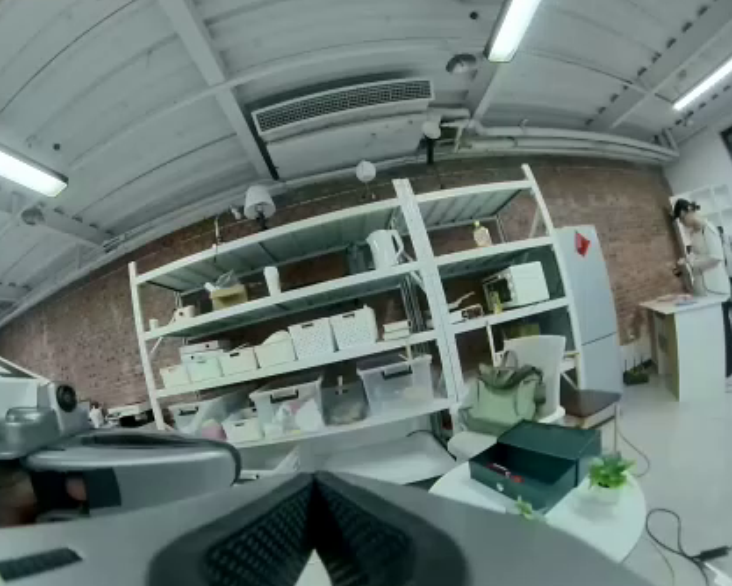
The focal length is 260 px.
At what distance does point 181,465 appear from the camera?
0.088m

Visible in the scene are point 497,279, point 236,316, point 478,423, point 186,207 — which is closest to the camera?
point 478,423

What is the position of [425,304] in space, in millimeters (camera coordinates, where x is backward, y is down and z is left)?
(-2131, 85, -475)

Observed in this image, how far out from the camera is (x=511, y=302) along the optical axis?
1710 millimetres

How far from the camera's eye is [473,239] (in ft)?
7.595

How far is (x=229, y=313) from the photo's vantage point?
4.827ft

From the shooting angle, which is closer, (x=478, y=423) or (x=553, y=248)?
(x=478, y=423)

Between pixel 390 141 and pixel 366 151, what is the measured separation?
0.706ft

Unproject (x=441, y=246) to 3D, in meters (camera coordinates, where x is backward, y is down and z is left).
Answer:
(-2.283, -0.398, -0.639)

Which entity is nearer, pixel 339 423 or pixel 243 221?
pixel 339 423

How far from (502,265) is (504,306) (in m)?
0.594

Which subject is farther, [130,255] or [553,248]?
[130,255]

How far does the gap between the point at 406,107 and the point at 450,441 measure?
7.316 ft

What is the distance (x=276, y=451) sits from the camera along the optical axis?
1493 mm

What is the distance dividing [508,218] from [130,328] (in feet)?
12.468

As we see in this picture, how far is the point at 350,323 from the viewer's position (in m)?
1.533

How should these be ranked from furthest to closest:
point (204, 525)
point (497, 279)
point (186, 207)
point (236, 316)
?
point (186, 207)
point (497, 279)
point (236, 316)
point (204, 525)

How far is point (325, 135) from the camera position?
1.841 metres

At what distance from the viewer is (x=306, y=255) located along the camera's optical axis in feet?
7.022

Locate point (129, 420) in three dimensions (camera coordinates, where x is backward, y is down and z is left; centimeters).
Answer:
(-150.5, 102.5, 197.6)

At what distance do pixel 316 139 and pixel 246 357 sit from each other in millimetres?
1623

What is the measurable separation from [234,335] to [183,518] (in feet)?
7.483

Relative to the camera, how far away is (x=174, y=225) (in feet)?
7.068
